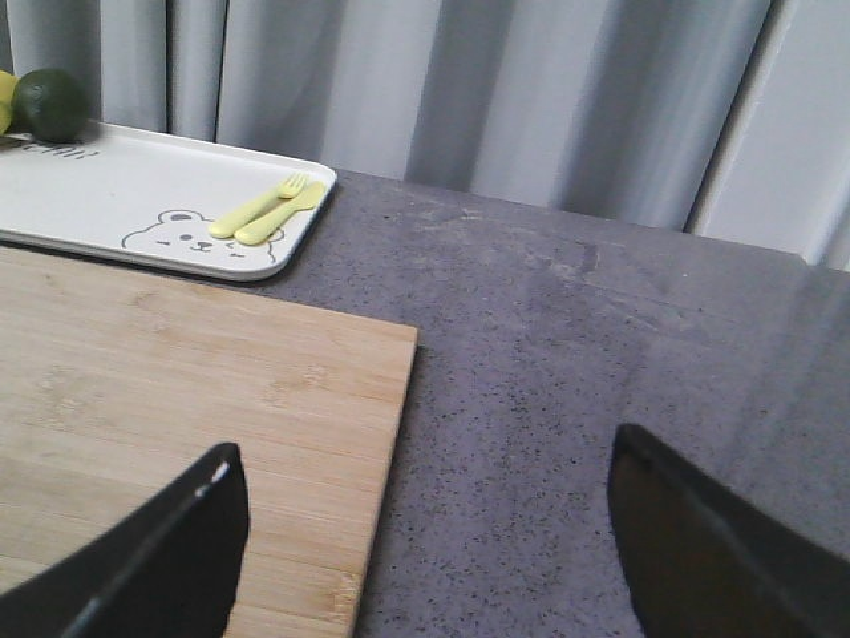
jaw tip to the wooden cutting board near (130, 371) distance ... 11 inches
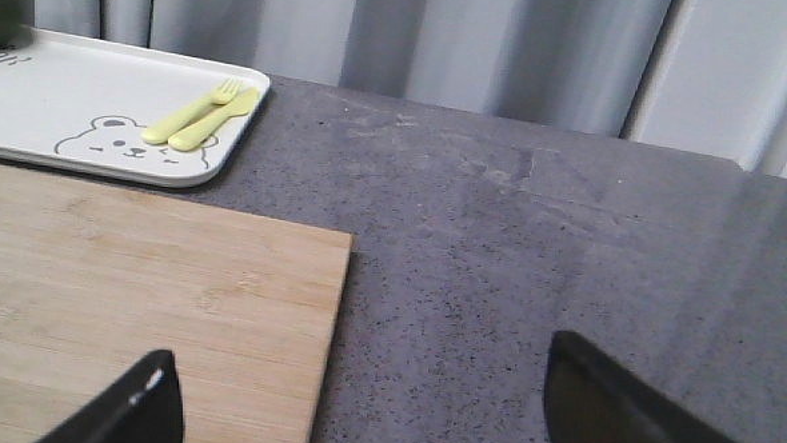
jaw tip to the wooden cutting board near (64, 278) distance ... 11 inches
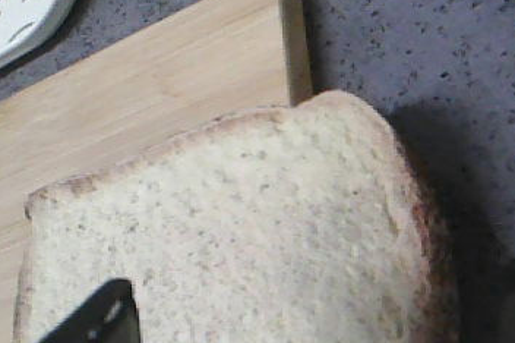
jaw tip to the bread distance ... 3 inches
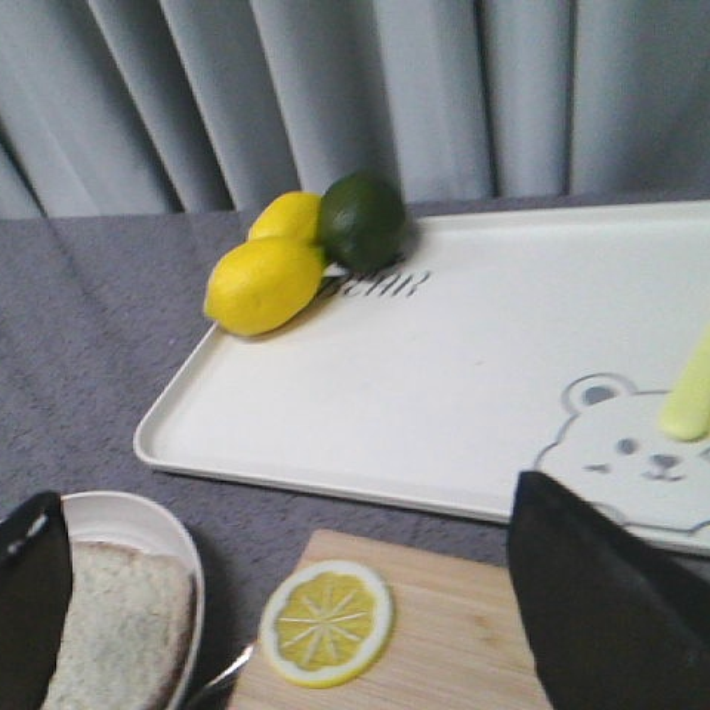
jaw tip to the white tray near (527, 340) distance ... 15 inches
